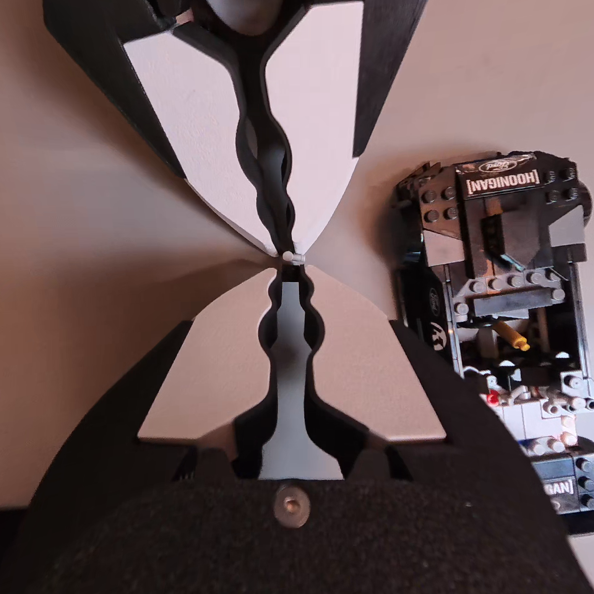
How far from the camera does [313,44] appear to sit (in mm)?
81

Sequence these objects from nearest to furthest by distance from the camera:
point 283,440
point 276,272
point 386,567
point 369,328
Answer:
1. point 386,567
2. point 369,328
3. point 276,272
4. point 283,440

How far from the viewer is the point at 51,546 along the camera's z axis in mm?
49

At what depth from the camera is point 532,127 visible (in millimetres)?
151

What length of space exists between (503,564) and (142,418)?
2.67 inches

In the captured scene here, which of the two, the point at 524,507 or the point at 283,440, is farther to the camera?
the point at 283,440

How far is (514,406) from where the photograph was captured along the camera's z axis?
0.446 ft

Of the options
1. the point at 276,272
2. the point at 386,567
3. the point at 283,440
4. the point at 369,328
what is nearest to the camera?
the point at 386,567

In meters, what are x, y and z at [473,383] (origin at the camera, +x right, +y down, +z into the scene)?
(0.074, 0.036, 0.132)

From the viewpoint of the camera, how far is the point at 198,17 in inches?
3.95

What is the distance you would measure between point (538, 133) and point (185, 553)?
0.679 feet

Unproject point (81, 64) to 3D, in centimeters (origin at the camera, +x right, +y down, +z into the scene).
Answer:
(-6.1, -6.6, 8.4)

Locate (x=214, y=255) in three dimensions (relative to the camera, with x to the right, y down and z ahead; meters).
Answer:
(-0.042, -0.022, 0.156)

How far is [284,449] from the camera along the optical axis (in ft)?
0.534

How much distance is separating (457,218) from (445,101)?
0.067 m

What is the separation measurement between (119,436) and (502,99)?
0.205 m

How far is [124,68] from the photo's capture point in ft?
0.278

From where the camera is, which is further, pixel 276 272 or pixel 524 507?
pixel 276 272

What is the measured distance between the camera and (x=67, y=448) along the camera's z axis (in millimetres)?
62

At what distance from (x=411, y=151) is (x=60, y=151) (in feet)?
0.581

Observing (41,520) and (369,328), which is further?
(369,328)

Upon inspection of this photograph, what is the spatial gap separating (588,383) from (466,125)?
0.128 m

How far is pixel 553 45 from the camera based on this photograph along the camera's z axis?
5.81 inches
